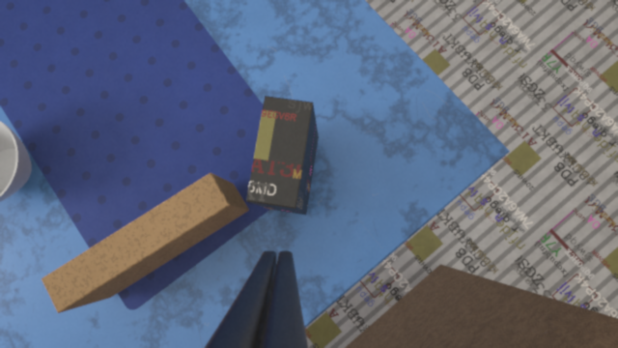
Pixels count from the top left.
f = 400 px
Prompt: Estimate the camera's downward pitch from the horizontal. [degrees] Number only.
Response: 81

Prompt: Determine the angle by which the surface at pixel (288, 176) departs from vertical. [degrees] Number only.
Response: 90

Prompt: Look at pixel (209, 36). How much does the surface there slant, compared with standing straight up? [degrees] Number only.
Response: 83

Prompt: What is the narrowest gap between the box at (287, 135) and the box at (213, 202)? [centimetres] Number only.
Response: 1.9

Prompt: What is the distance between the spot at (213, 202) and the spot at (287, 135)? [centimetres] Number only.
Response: 7.7

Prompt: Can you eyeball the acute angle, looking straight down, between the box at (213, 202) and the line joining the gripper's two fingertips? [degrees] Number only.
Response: 33

